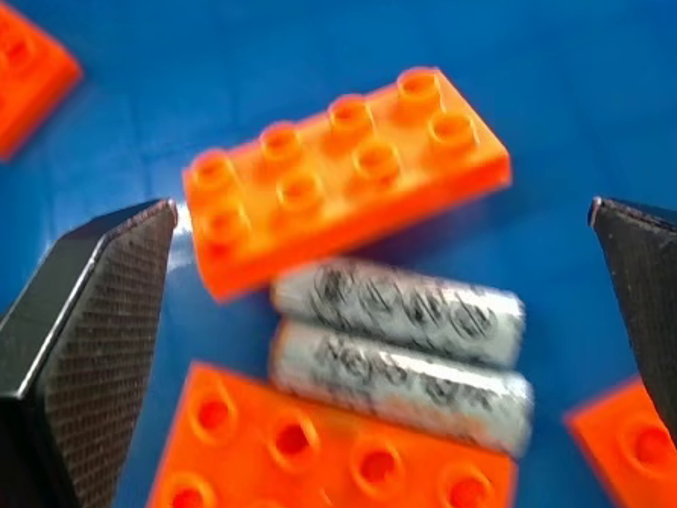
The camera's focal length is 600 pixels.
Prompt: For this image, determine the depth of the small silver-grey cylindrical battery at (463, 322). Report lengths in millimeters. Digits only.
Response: 115

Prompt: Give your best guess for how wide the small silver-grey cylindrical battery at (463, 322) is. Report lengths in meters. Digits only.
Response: 0.014

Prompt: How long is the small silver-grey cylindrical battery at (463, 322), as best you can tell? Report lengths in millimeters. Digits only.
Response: 49

